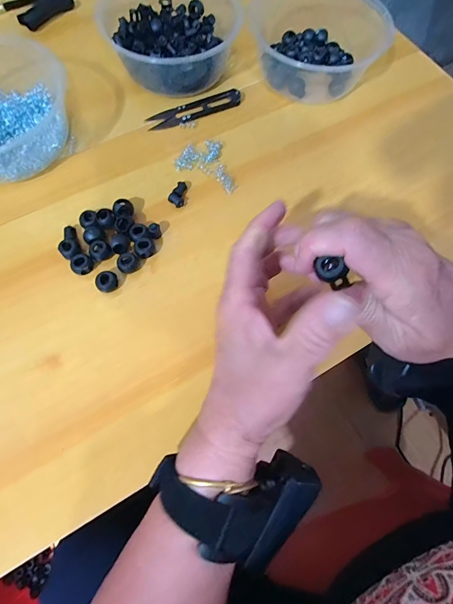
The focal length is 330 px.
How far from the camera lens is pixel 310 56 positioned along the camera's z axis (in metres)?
0.345

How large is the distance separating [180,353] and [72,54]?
14.13 inches

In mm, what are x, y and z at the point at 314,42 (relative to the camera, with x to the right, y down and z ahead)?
(98, -287, 351)

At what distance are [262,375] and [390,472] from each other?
1.758ft

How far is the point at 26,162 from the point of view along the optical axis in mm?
291

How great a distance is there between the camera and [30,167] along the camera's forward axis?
29.2 centimetres

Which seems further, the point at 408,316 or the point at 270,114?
the point at 270,114

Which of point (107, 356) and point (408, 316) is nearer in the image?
point (408, 316)

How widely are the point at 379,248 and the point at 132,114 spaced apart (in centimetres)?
30.1

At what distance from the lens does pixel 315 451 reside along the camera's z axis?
2.229ft

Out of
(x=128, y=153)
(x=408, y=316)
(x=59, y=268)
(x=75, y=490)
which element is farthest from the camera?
(x=128, y=153)

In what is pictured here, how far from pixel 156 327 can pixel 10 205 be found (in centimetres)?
18.1

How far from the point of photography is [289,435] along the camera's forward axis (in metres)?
0.682

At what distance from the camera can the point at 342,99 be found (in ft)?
1.119

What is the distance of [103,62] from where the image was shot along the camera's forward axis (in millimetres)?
356

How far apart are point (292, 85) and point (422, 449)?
68.2cm

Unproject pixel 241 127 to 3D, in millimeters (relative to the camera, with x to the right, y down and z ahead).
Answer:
(16, -180, 333)

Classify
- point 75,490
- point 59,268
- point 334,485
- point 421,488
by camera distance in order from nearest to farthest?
point 75,490, point 59,268, point 421,488, point 334,485

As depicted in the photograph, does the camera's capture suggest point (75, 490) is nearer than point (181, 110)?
Yes

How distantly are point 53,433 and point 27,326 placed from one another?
8.4 cm

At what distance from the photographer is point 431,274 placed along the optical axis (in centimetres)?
15.5

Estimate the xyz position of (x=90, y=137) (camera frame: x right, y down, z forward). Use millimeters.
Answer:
(-135, -163, 324)

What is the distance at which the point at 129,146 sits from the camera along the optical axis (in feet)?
1.054
